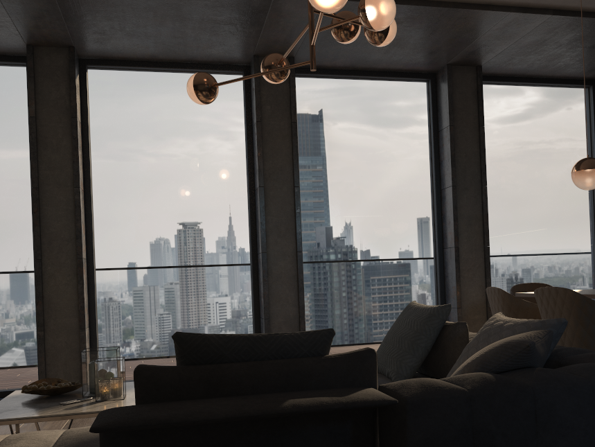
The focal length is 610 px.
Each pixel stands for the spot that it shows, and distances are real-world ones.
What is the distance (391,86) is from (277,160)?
4.98 ft

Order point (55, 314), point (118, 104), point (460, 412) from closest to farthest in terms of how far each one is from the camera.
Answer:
point (460, 412), point (55, 314), point (118, 104)

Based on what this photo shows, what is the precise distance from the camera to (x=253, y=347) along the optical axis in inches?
76.7

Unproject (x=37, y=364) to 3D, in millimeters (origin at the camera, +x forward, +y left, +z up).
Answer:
(5337, 2272, -1231)

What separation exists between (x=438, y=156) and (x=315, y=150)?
1.28 meters

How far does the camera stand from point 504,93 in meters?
6.57

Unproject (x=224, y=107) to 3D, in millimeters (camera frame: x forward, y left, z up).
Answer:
(5944, 686, 1089)

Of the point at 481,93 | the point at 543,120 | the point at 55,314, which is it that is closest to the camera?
the point at 55,314

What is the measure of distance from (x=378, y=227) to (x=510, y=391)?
171 inches

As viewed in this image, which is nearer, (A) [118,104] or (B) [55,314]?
(B) [55,314]

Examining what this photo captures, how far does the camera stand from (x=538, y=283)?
520 cm

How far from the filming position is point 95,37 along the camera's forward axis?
5.25 m

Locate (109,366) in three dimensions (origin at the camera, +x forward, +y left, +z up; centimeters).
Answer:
(332, 102, -78)

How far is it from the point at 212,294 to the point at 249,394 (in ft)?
12.9

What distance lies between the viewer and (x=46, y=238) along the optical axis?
5.25 meters

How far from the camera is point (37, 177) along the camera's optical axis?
17.3 ft

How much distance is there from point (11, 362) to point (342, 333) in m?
3.01

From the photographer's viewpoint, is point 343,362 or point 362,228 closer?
point 343,362

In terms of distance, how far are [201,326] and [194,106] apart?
2.06 m

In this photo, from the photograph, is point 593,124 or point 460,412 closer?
point 460,412

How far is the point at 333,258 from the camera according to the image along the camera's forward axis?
6.01m

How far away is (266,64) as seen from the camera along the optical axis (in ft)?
13.1

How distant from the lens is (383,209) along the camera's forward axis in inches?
243
